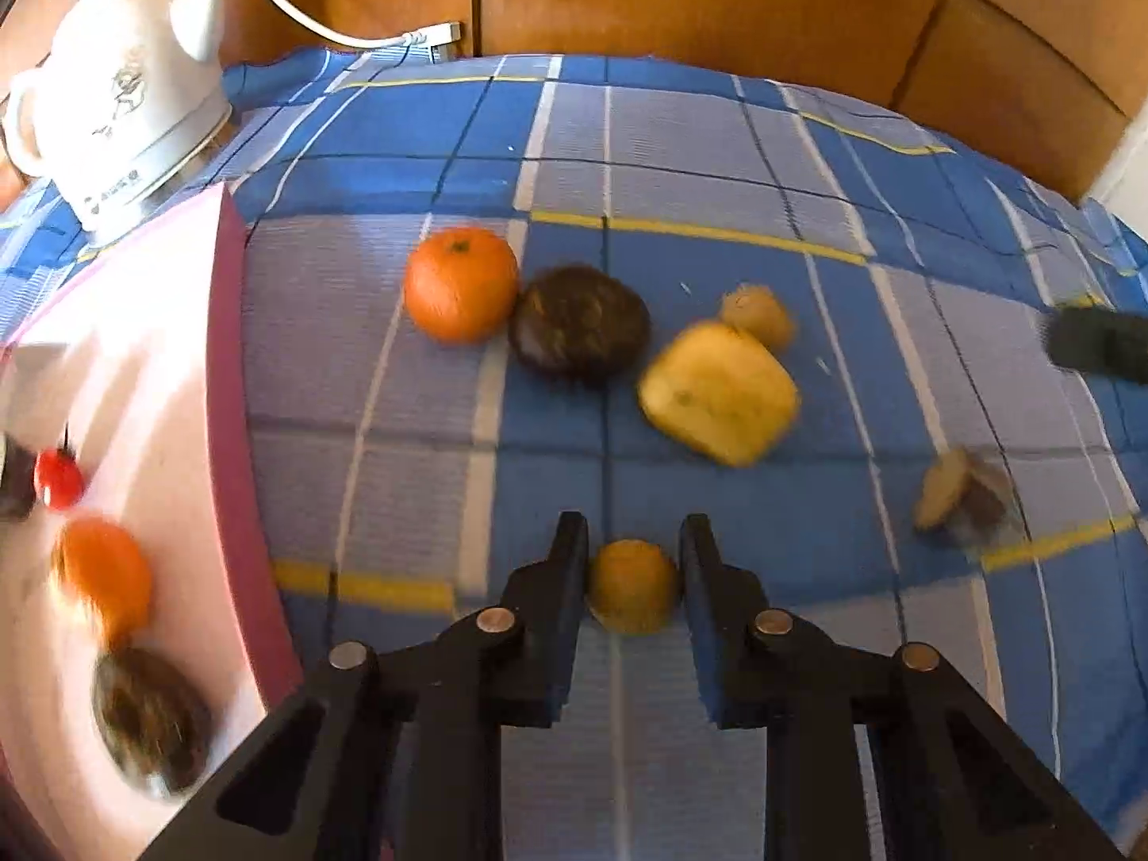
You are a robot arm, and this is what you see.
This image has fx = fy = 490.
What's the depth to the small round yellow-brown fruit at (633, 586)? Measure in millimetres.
104 mm
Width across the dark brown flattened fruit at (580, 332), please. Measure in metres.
0.044 m
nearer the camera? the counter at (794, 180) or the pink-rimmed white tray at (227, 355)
The pink-rimmed white tray
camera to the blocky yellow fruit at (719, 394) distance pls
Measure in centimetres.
14.0 cm
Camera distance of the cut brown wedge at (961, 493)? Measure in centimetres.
13.0 cm
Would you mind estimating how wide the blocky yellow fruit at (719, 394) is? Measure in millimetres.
45 mm
